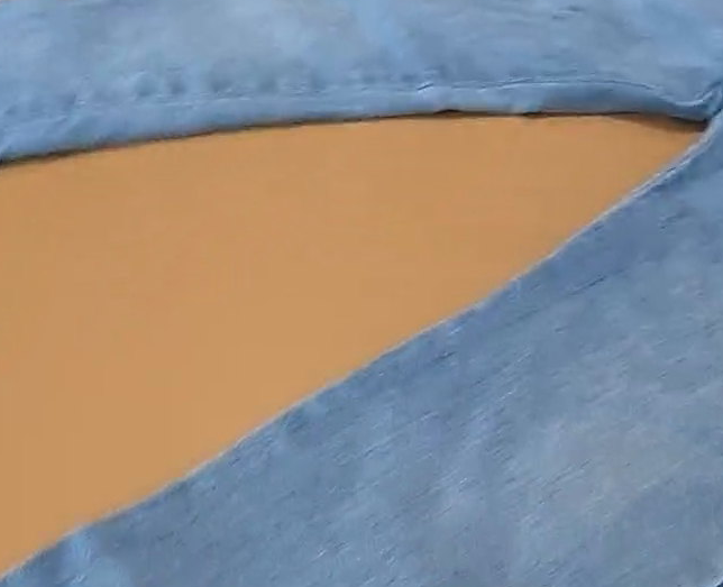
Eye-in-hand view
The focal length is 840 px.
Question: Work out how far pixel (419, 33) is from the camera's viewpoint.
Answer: It's roughly 0.437 metres from the lens.

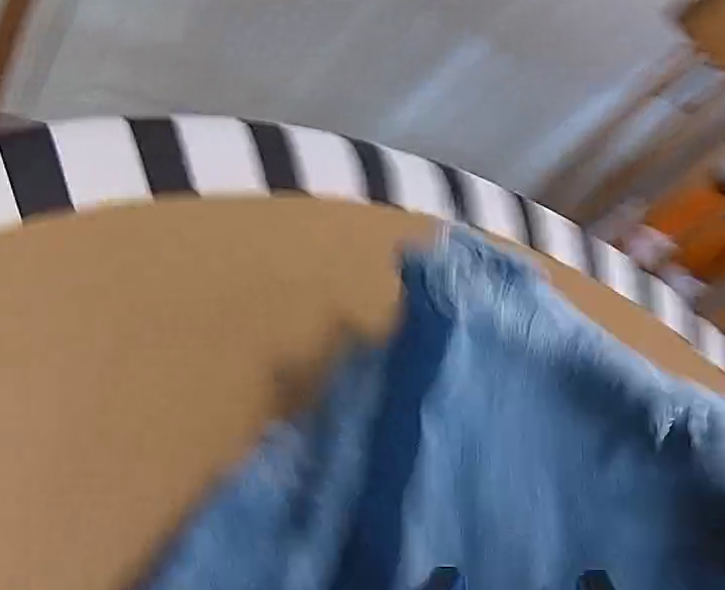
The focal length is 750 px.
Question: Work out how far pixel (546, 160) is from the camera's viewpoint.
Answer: It's roughly 1.331 metres from the lens.

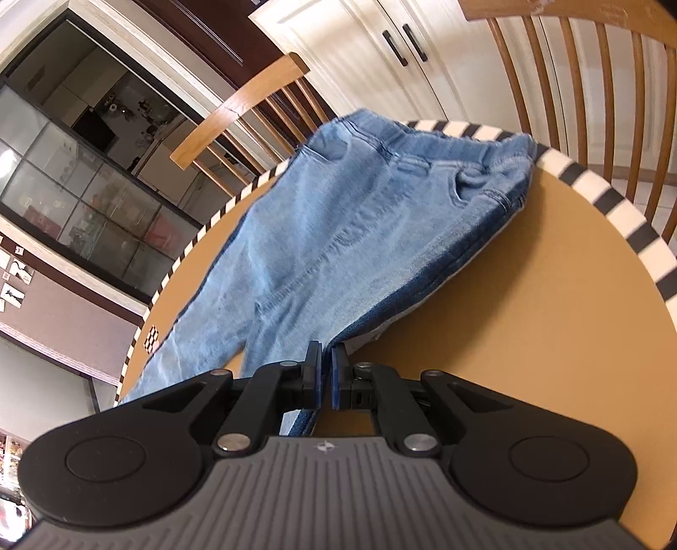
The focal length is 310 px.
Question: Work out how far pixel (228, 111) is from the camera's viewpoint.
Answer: It's roughly 0.689 metres from the lens.

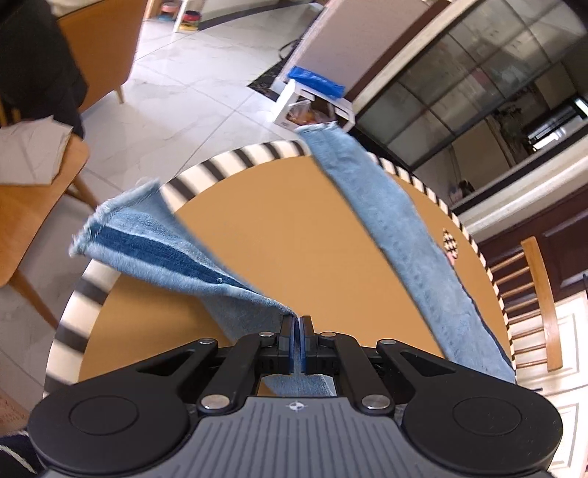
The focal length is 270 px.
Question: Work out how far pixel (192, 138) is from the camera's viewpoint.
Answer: It's roughly 1.275 metres from the lens.

